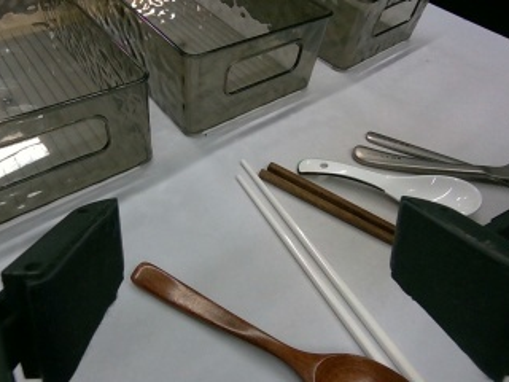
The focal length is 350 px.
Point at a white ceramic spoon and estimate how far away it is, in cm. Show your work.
Location: (449, 191)
Edge pixels: (300, 161), (481, 200)
Size in pixels = √((481 - 300)² + (200 - 161)²) = 185 px
Physical size ≈ 13.5 cm
Distance = focal length · physical size / size in pixels = 350 · 13.5 / 185 = 25.5 cm
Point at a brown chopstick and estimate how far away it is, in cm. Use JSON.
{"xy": [288, 180], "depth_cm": 27.4}
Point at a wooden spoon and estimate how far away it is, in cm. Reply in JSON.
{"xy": [159, 282], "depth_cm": 20.9}
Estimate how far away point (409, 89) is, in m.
0.375
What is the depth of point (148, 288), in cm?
20.8
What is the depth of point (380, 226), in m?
0.252
